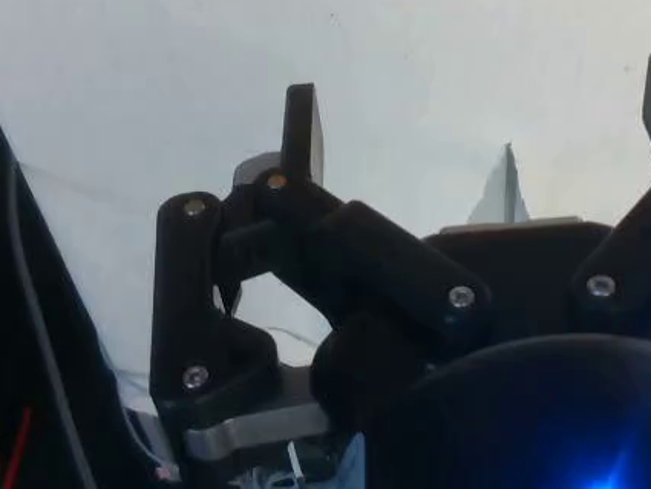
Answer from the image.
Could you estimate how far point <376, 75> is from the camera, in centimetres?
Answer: 65.3
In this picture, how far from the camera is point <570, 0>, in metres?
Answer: 0.599
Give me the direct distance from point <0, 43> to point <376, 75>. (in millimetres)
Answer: 258
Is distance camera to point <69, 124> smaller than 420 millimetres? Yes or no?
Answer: No.
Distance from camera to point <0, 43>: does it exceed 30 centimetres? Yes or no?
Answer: Yes.
